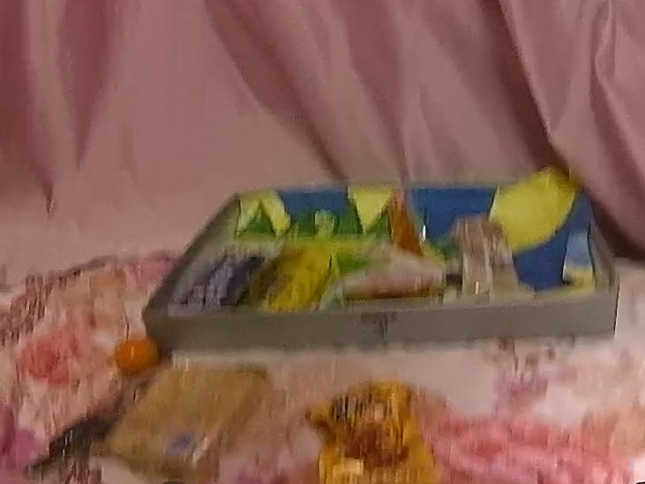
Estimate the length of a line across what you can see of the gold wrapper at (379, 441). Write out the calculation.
True size ≈ 5.9 cm
Endpoints: (319, 450), (423, 436)
Apparent size = √((423 − 319)² + (450 − 436)²) = 105 px
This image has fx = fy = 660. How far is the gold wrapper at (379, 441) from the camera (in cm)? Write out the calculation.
Depth = focal length × true size ÷ apparent size = 660 × 5.9 ÷ 105 = 37.1 cm
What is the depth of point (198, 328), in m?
0.46
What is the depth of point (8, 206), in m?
0.66
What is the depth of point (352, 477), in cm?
33.7
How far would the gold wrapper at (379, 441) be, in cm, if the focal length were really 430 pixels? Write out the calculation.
Depth = focal length × true size ÷ apparent size = 430 × 5.9 ÷ 105 = 24.2 cm
